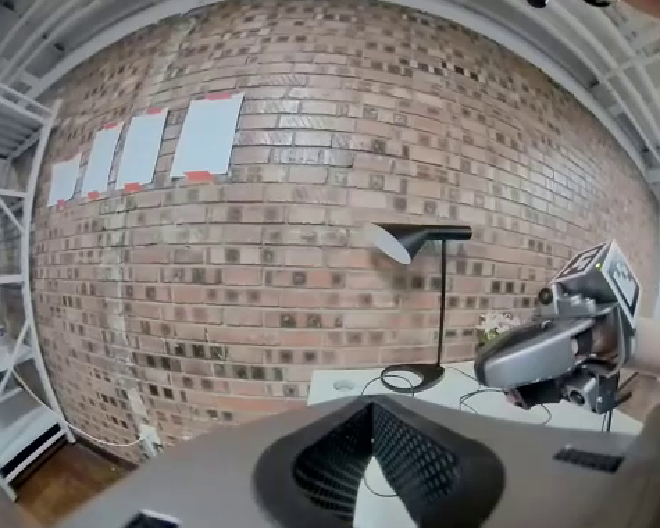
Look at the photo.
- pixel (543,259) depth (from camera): 61.3 centimeters
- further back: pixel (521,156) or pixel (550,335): pixel (521,156)
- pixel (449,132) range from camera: 61.4 centimeters
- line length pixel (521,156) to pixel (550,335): 96.2 centimeters
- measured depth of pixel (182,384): 60.3 centimeters
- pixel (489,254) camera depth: 61.3 centimeters
